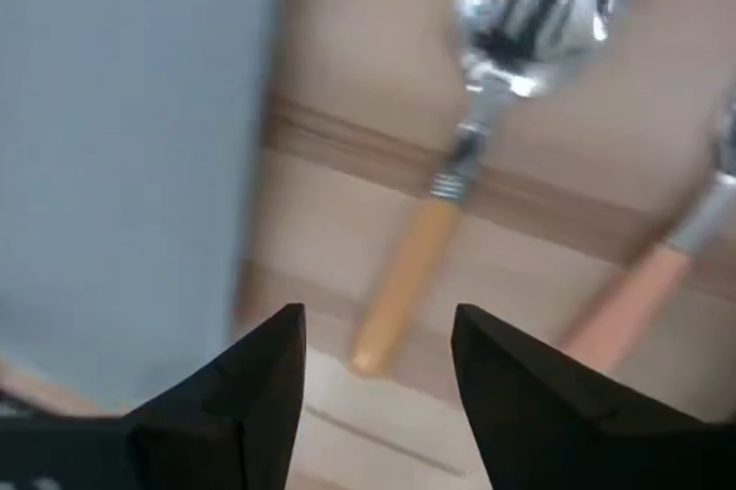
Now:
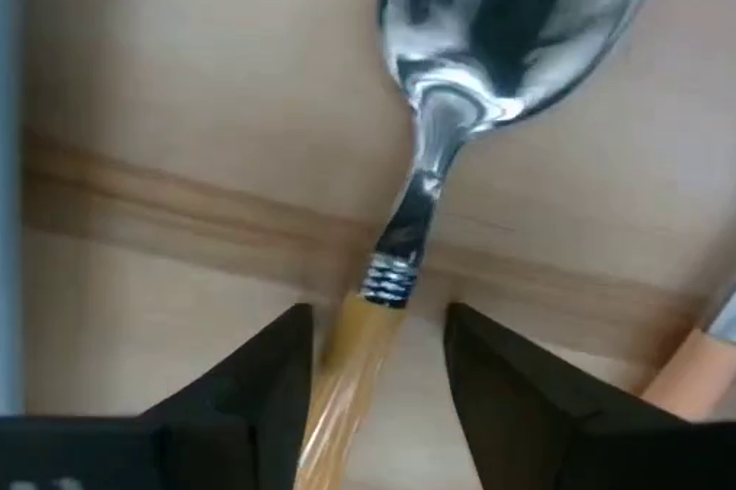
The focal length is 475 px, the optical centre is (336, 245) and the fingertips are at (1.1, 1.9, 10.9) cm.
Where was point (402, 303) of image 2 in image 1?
[460, 201]
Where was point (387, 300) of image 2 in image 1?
[450, 199]
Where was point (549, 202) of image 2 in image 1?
[564, 147]
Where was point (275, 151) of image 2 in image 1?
[391, 104]
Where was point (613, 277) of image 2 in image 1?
[603, 200]
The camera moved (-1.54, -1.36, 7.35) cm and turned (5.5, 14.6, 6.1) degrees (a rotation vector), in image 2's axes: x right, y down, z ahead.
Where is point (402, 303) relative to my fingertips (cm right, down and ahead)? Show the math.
Match in image 1: (460, 201)
Lens distortion: small
Without the rotation = (460, 201) rotated by (-5.5, -14.6, -6.1) degrees = (333, 241)
Disparity in x = 333 − 402 = -69 px
Pixels from centre = 333 − 336 = -3 px
Depth = (focal length × move right − pixels from centre × move ahead) / disparity = (475 × (-1.54) − (-3) × 7.35) / (-69) = (-731.5 − (-22.05)) / (-69) = -709.45 / (-69) = 10.3 cm
Right of the camera = (x − centre x) × depth / focal length = (402 − 336) × 10.3 / 475 = 1.4 cm
Down from the camera = (y − centre y) × depth / focal length = (303 − 245) × 10.3 / 475 = 1.3 cm
Offset = (right, down, depth) − fingertips = (1.4, 1.3, 10.3) − (1.1, 1.9, 10.9) = (0.3, -0.6, -0.6) cm
Between the fingers? yes
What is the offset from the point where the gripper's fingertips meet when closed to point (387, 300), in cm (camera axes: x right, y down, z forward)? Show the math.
Match in image 1: (450, 199)
Lens distortion: small
Without the rotation = (450, 199) rotated by (-5.5, -14.6, -6.1) degrees = (324, 240)
Disparity in x = 324 − 387 = -63 px
Pixels from centre = 324 − 336 = -12 px
Depth = (focal length × move right − pixels from centre × move ahead) / disparity = (475 × (-1.54) − (-12) × 7.35) / (-63) = (-731.5 − (-88.2)) / (-63) = -643.3 / (-63) = 10.2 cm
Right of the camera = (x − centre x) × depth / focal length = (387 − 336) × 10.2 / 475 = 1.1 cm
Down from the camera = (y − centre y) × depth / focal length = (300 − 245) × 10.2 / 475 = 1.2 cm
Offset = (right, down, depth) − fingertips = (1.1, 1.2, 10.2) − (1.1, 1.9, 10.9) = (0.0, -0.7, -0.7) cm
Between the fingers? yes
